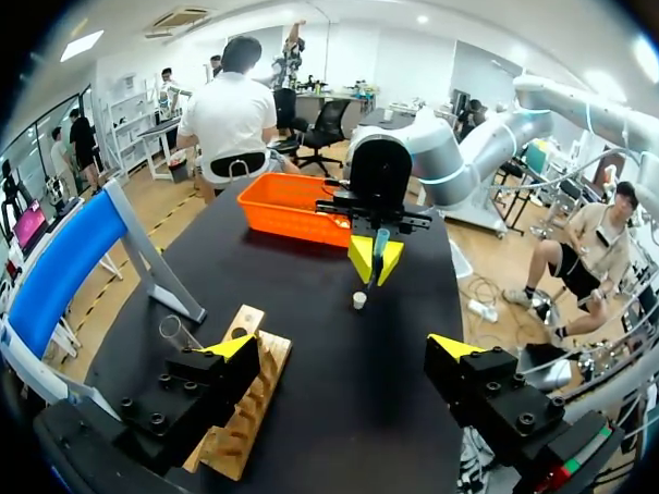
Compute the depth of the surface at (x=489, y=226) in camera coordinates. about 182cm
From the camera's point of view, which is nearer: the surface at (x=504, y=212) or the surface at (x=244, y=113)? the surface at (x=244, y=113)
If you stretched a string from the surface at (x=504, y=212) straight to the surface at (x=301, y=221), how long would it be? about 279cm
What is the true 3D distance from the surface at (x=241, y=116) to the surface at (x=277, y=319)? about 102cm
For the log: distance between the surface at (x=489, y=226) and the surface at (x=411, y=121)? about 126cm
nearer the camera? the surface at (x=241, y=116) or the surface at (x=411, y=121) the surface at (x=241, y=116)
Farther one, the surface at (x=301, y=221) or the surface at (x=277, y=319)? the surface at (x=301, y=221)
